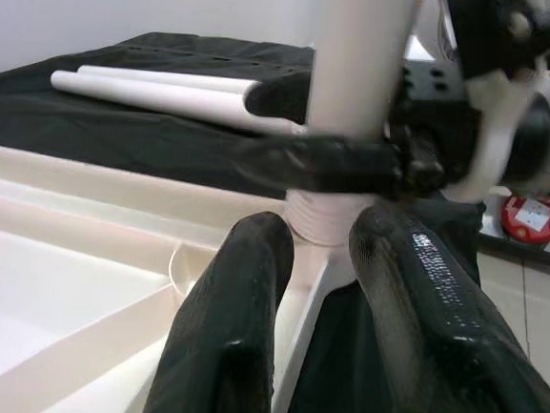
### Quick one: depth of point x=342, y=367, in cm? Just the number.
20.0

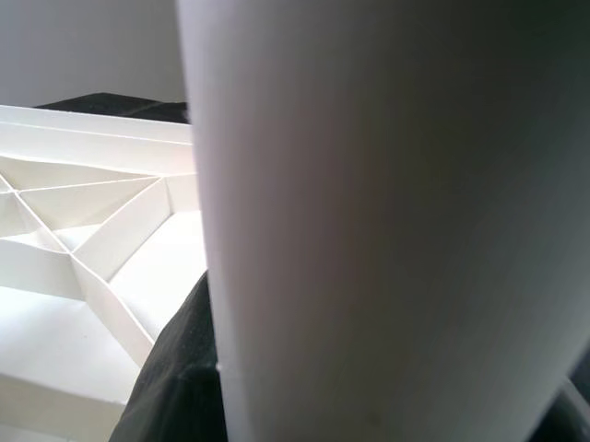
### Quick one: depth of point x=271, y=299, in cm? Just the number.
6.2

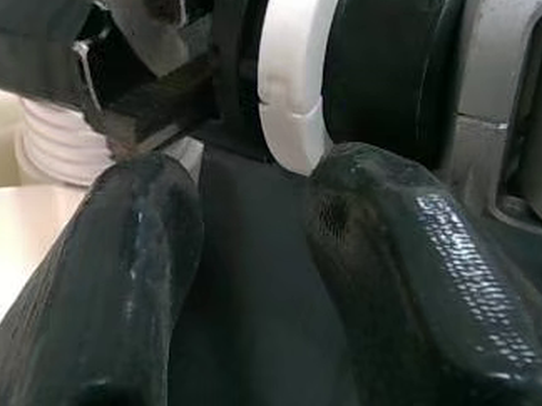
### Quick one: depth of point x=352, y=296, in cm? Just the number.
8.1

